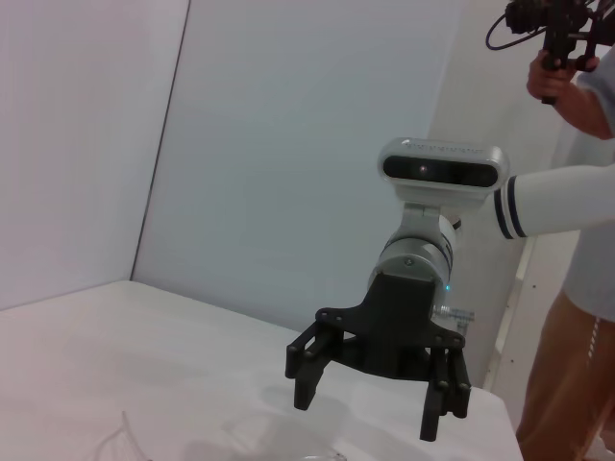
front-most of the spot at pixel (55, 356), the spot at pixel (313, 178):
the spot at pixel (55, 356)
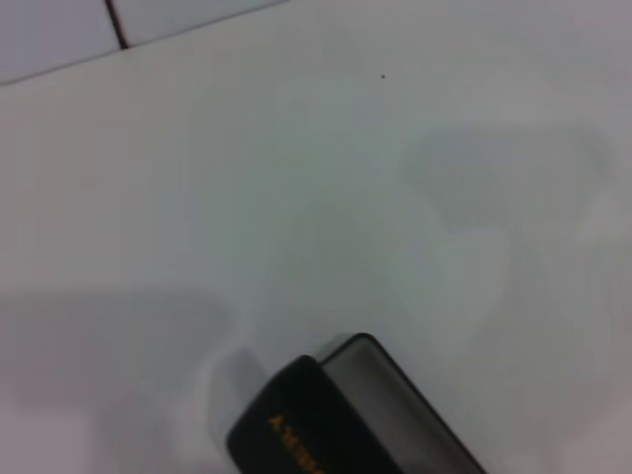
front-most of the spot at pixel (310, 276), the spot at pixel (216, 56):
the spot at pixel (310, 276)
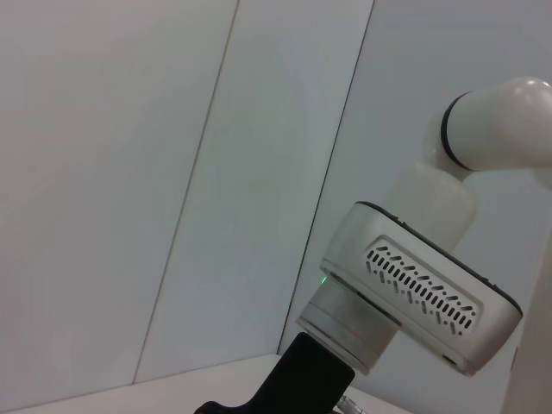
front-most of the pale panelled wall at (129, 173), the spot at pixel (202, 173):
the pale panelled wall at (129, 173)
